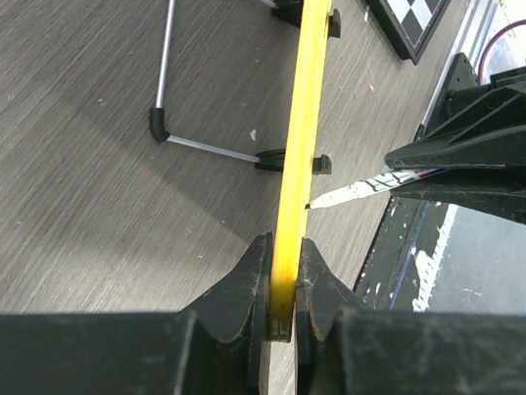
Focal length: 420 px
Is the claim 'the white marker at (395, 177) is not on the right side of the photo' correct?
no

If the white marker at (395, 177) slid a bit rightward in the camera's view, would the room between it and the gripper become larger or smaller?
larger

